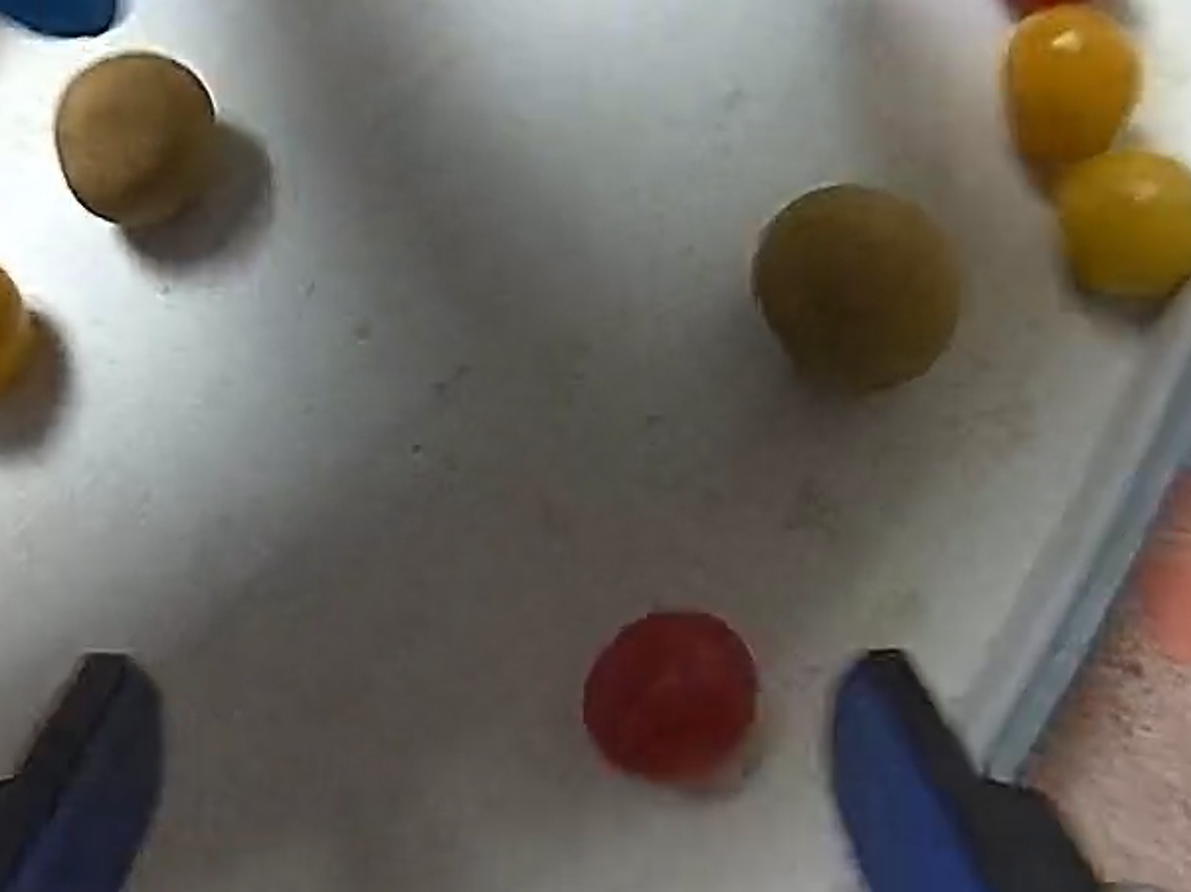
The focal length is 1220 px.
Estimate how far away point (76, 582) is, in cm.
16.9
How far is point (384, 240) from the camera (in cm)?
17.6
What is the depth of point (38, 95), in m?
0.194
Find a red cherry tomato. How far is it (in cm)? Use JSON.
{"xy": [671, 693], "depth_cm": 14.1}
